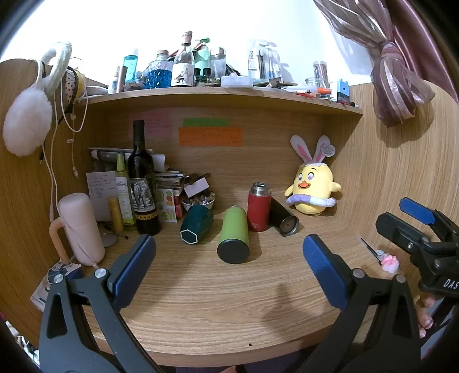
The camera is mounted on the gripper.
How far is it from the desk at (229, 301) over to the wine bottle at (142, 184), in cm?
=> 31.3
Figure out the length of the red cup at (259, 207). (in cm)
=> 13.5
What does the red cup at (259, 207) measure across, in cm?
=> 6.0
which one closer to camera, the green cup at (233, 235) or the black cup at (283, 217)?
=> green cup
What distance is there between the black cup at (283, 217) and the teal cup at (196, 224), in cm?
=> 21.8
